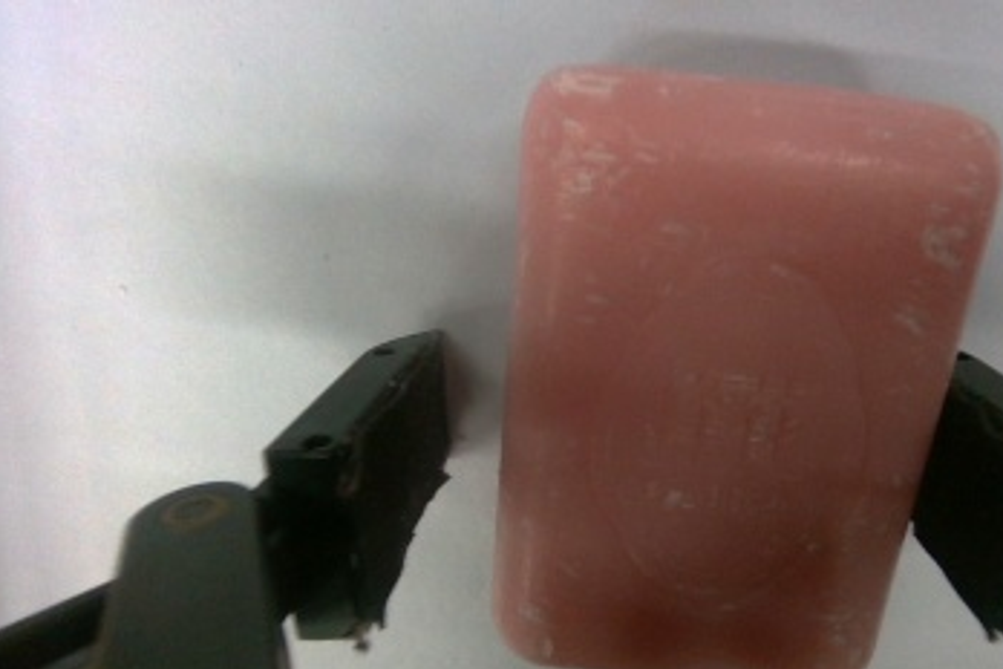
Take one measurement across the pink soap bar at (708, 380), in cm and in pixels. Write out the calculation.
Physical size ≈ 4.5 cm
Opposite edges: (512, 359), (939, 406)
Size in pixels = √((939 − 512)² + (406 − 359)²) = 430 px
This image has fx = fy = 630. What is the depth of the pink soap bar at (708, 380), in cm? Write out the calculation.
Distance = focal length × physical size / size in pixels = 630 × 4.5 / 430 = 6.6 cm
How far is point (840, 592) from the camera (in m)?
0.07
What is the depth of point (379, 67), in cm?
8.8
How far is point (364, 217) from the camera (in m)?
0.09
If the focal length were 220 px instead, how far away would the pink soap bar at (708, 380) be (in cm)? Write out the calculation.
Distance = focal length × physical size / size in pixels = 220 × 4.5 / 430 = 2.3 cm
